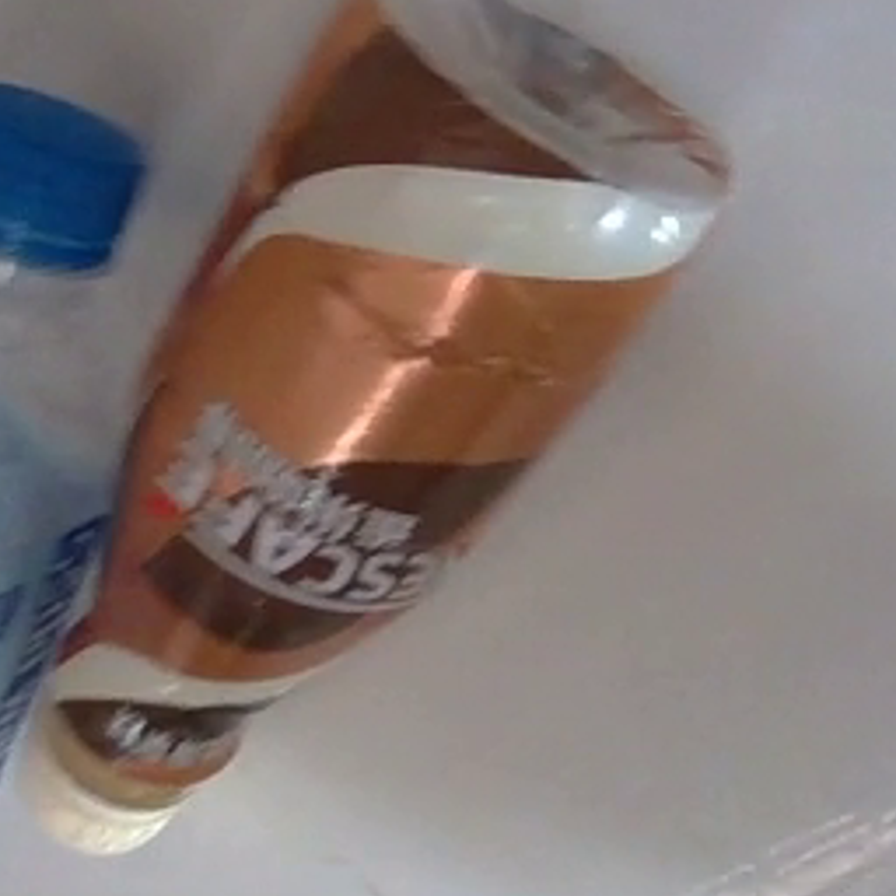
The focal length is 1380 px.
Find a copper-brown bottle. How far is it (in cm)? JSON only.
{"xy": [390, 358], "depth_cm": 17.3}
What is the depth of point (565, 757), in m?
0.242
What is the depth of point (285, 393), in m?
0.179
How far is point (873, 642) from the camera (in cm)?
21.5
